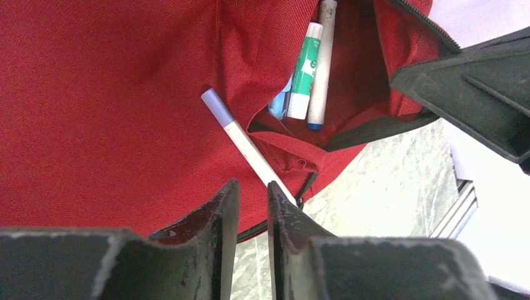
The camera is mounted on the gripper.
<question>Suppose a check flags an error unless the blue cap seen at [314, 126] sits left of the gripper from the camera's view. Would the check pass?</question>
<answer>No.</answer>
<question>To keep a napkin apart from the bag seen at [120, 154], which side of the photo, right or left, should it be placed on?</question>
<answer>Right.</answer>
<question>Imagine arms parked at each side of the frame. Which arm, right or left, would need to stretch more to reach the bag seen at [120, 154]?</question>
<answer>Right.</answer>
